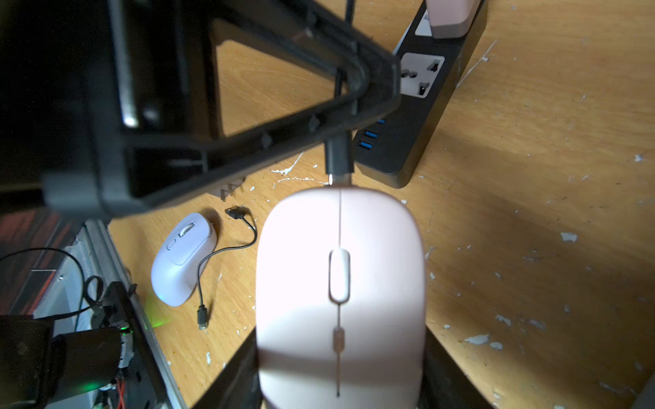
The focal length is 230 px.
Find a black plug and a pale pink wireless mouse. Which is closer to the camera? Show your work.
Black plug: at (201, 310), depth ≈ 25.2 cm
Pale pink wireless mouse: at (339, 290), depth ≈ 6.8 cm
Depths: 6.8 < 25.2
Closer to the camera: pale pink wireless mouse
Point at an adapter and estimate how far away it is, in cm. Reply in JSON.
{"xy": [390, 144], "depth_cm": 17.7}
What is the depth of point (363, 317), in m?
0.067
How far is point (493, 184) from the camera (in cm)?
16.5
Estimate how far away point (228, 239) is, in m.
0.275
